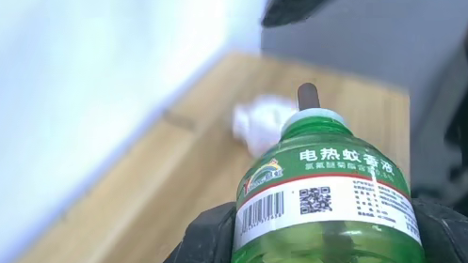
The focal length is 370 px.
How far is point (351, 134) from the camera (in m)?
0.098
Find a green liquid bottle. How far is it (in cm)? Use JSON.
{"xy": [327, 246], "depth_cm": 6.8}
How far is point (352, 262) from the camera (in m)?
0.072
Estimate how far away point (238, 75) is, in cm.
49.4
